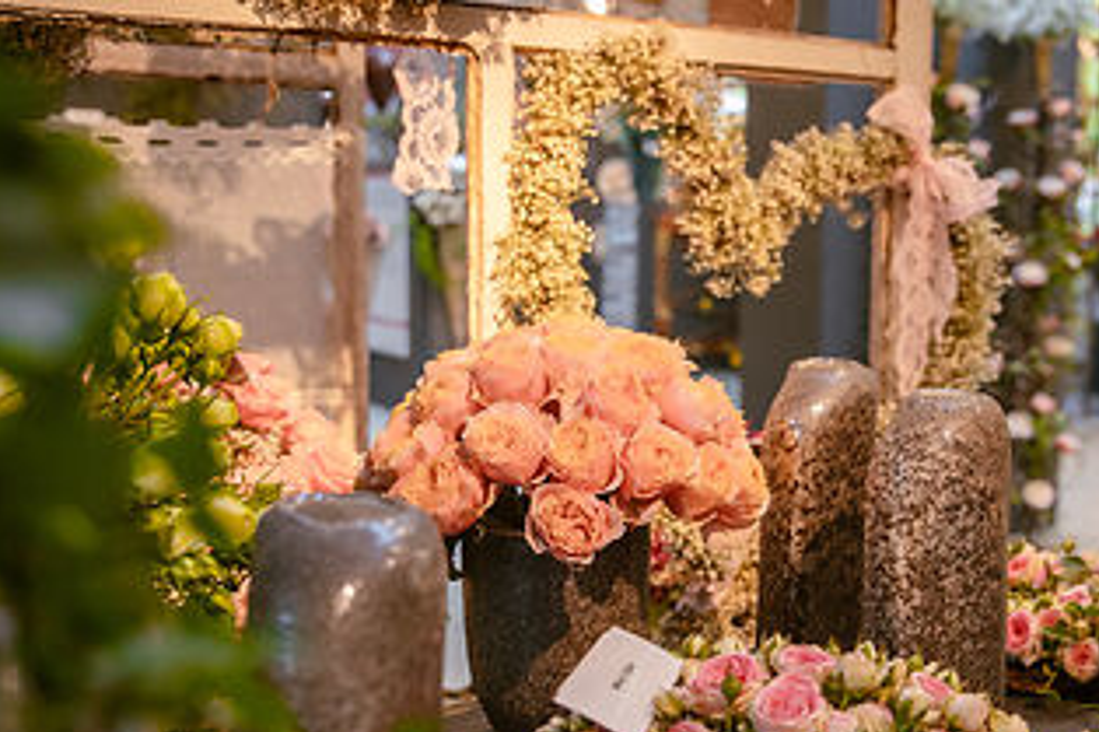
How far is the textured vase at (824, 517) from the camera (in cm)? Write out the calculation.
Edge pixels: (824, 356), (803, 642)
Actual span ≈ 37.3 cm
Span in pixels = √((824 - 803)² + (642 - 356)²) = 287 px
Focal length ≈ 1350 px
Distance from the camera = focal length × actual span / span in pixels = 1350 × 37.3 / 287 = 175.5 cm
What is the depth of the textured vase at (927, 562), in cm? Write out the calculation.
Edge pixels: (982, 394), (971, 688)
Actual span ≈ 33.5 cm
Span in pixels = √((982 - 971)² + (688 - 394)²) = 294 px
Distance from the camera = focal length × actual span / span in pixels = 1350 × 33.5 / 294 = 153.8 cm
